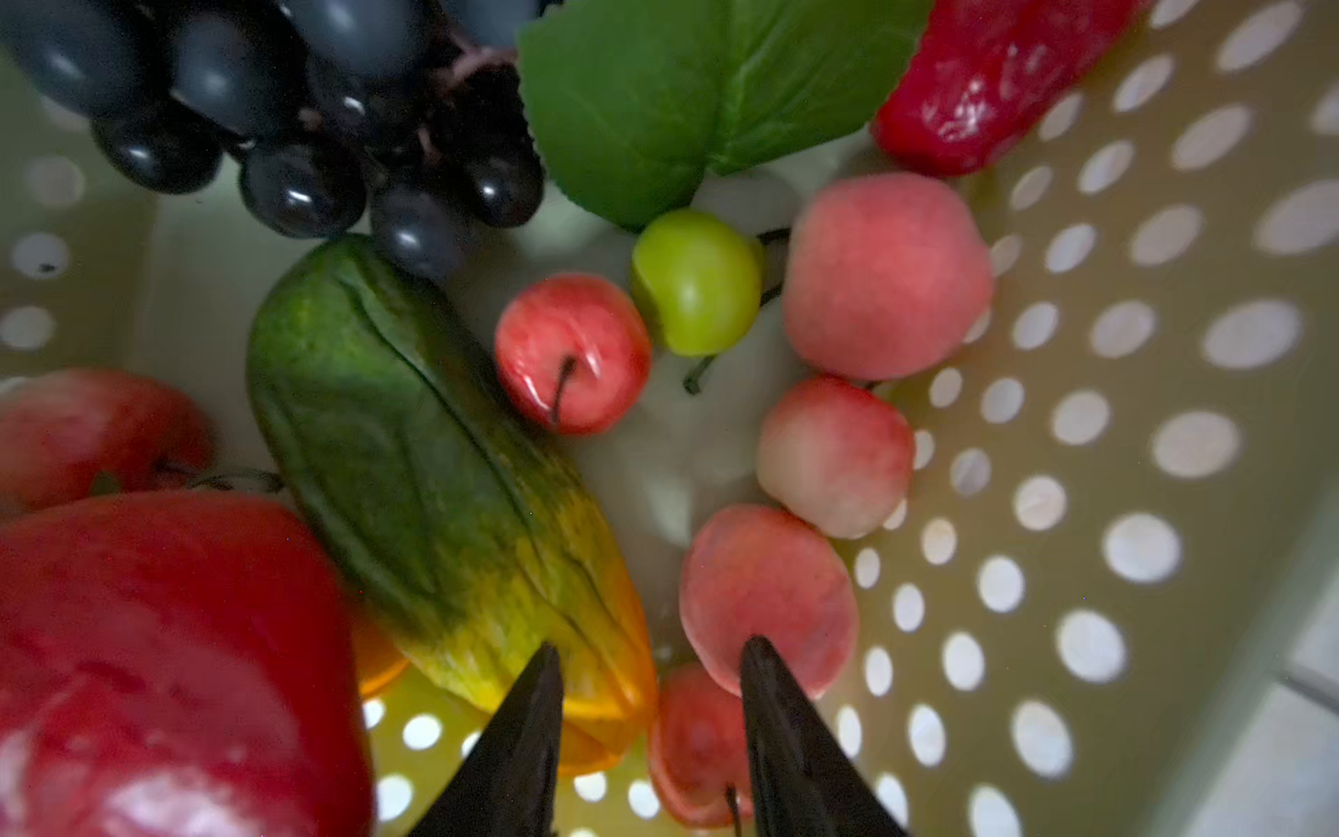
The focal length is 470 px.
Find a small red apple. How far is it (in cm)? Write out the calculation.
Location: (574, 341)
Opposite edges: (537, 284), (611, 426)
Size in the image = sqrt((611 - 537)**2 + (426 - 284)**2) = 160 px
True size ~ 4.0 cm
Distance from the camera = focal length * true size / size in the image = 470 * 4.0 / 160 = 11.8 cm
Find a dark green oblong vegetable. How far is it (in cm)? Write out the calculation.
Location: (457, 521)
Opposite edges: (278, 282), (628, 746)
Size in the image = sqrt((628 - 278)**2 + (746 - 282)**2) = 581 px
True size ~ 14.4 cm
Distance from the camera = focal length * true size / size in the image = 470 * 14.4 / 581 = 11.6 cm
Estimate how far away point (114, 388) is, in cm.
12.2
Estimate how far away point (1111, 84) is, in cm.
9.4
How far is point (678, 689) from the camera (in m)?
0.139
